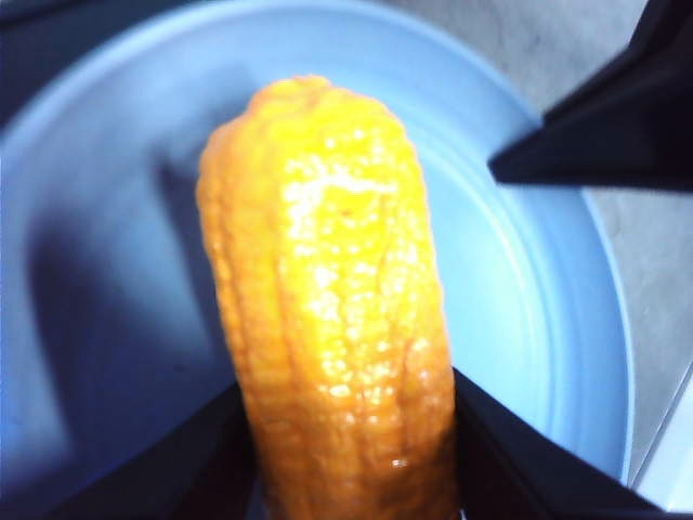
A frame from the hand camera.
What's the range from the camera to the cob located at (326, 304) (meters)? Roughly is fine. I'd say 0.09 meters.
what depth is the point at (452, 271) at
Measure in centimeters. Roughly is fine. Depth: 19 centimeters.
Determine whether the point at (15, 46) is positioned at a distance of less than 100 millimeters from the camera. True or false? False
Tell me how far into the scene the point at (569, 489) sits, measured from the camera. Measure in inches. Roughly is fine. Maybe 3 inches.
